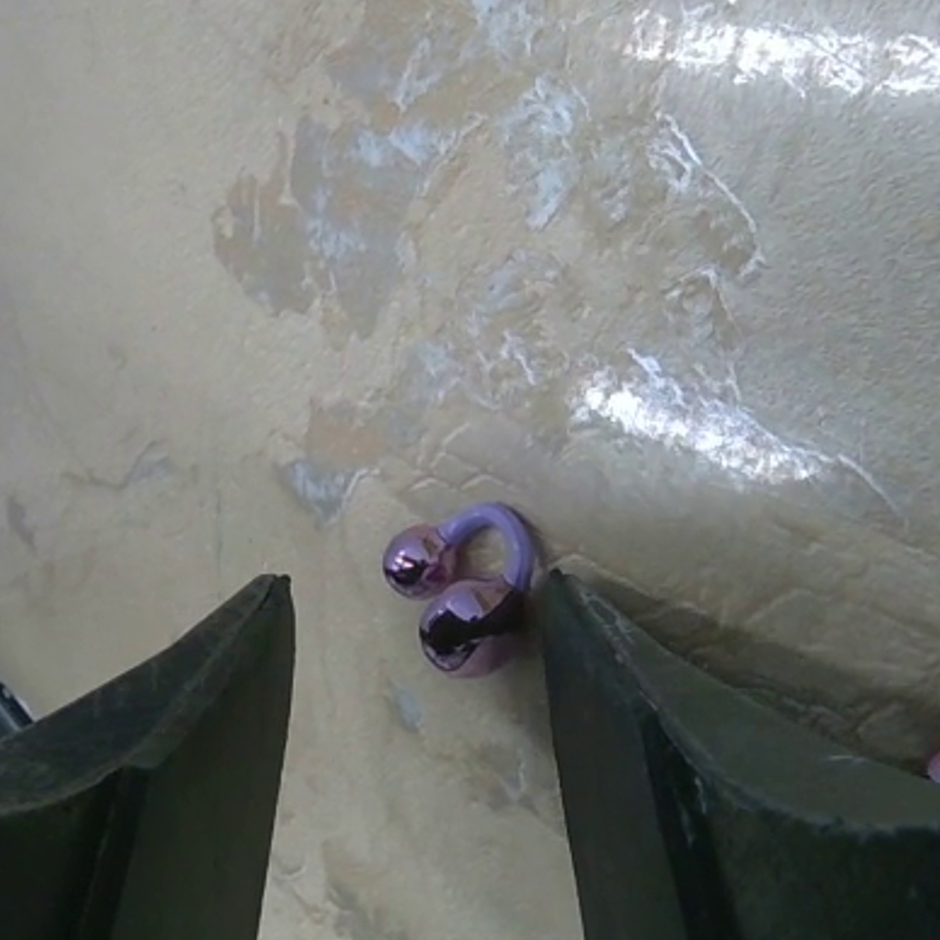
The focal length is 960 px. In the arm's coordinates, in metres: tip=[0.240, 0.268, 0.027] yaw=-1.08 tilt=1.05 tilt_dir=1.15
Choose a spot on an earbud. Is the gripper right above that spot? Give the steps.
Earbud: pixel (468, 623)
Spot straight below the gripper: (456, 585)
Gap right in the image: about 0.003 m
Gap up in the image: about -0.006 m
Image right, in the arm's axes = (cos(yaw), sin(yaw)) = (cos(-1.08), sin(-1.08)) = (0.471, -0.882)
Image up, in the arm's axes = (-sin(yaw), cos(yaw)) = (0.882, 0.471)
Move = gap right * image right + gap up * image up = 0.003 * (0.471, -0.882) + (-0.006) * (0.882, 0.471) = (-0.004, -0.005) m
New position = tip + move = (0.240, 0.268) + (-0.004, -0.005) = (0.236, 0.263) m
Distance to move = sqrt((-0.004)^2 + (-0.005)^2) = 0.006 m
Lined up (within 0.02 m)? 0.006 < 0.02, so yes
